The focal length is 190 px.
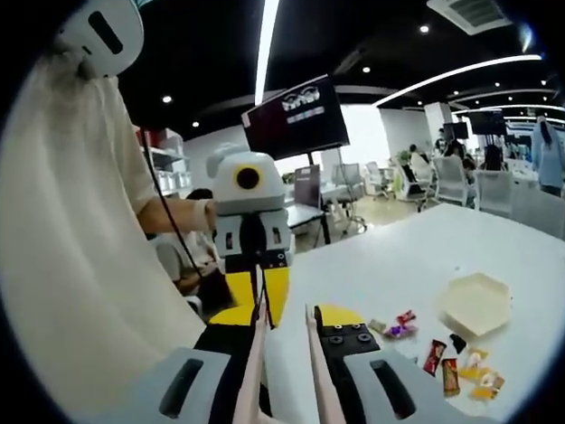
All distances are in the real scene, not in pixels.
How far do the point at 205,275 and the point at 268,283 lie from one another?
1.072m

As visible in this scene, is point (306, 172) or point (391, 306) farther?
point (306, 172)

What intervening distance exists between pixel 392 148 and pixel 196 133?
564.5cm

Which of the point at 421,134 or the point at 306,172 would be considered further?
the point at 421,134

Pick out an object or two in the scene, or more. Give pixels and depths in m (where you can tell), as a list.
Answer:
- cream hexagonal container [475, 303]
- dark monitor [296, 116]: 0.853 m
- cream shirt [67, 246]

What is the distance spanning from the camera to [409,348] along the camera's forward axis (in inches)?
9.45

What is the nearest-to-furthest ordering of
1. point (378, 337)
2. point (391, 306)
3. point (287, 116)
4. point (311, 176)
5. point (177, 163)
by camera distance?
point (378, 337), point (391, 306), point (287, 116), point (311, 176), point (177, 163)

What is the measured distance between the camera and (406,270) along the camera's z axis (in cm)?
48.3

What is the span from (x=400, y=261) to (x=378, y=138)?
5510 millimetres

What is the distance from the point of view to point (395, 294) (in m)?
0.410

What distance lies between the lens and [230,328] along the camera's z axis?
7.4cm

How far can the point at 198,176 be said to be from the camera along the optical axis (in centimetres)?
454.5

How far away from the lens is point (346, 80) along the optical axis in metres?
3.469

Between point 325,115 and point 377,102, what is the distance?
5.374 meters

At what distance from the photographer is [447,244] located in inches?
20.27

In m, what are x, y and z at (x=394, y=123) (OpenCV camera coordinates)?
(3.495, -2.826, 4.807)

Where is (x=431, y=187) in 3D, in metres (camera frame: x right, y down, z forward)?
(2.411, -0.418, 2.399)

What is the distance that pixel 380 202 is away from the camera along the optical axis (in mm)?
4024
